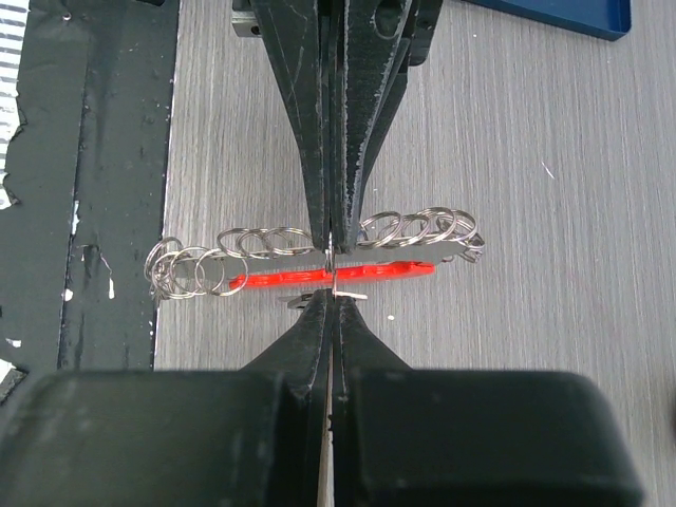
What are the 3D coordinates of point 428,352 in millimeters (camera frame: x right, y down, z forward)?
(79, 89, 369)

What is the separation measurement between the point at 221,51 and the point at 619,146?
44.6 centimetres

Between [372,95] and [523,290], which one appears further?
[523,290]

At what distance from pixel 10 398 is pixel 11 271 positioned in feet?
0.274

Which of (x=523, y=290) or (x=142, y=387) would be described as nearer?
(x=142, y=387)

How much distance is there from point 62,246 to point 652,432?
58.7 centimetres

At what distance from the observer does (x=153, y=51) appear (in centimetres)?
32.3

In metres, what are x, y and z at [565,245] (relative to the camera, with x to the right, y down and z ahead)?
(0.238, -0.008, 0.433)

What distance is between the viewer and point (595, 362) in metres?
0.428

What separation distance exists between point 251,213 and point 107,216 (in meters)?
0.105

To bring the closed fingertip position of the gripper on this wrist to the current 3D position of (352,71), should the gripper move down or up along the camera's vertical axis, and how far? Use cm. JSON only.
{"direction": "up", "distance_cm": 6.9}

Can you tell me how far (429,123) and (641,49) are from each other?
13.05 inches

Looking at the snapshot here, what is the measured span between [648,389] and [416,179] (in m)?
0.348

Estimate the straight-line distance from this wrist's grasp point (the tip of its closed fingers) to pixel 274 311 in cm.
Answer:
19.0

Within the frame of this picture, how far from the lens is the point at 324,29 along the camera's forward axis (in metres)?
0.117

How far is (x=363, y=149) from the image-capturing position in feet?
0.430

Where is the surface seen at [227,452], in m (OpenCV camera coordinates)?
(-0.008, 0.015, 0.030)

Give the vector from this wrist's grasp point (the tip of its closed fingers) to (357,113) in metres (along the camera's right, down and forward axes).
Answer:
(0.008, -0.060, -0.026)

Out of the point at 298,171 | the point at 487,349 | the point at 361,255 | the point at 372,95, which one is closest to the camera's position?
the point at 372,95

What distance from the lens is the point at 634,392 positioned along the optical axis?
17.33 inches

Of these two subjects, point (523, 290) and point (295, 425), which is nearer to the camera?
point (295, 425)

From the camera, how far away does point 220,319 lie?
0.318m

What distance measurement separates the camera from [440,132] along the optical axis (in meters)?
0.400

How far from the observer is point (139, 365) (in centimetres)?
29.7

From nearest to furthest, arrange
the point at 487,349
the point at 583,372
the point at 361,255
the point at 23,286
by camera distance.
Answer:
the point at 361,255, the point at 23,286, the point at 487,349, the point at 583,372

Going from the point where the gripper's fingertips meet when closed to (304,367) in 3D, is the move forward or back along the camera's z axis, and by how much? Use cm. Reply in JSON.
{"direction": "back", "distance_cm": 6.9}

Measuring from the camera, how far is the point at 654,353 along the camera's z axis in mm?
455
